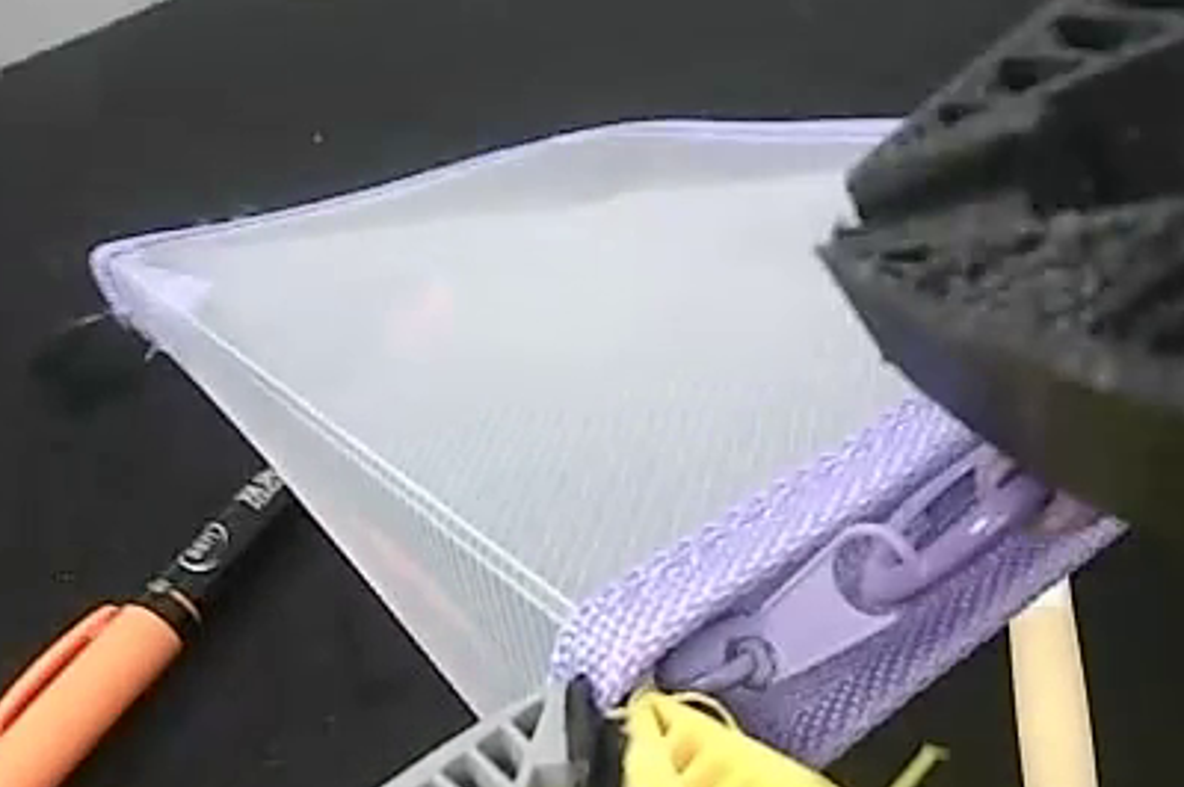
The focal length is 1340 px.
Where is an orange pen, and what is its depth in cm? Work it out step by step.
Pixel: (66, 699)
Edges: (88, 613), (159, 676)
Size in the image = sqrt((159 - 88)**2 + (676 - 613)**2) = 95 px
Real size ~ 1.7 cm
Distance from the camera = focal length * real size / size in the image = 1340 * 1.7 / 95 = 24.0 cm
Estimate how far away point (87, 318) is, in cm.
32.2
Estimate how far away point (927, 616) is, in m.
0.146
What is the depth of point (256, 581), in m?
0.259
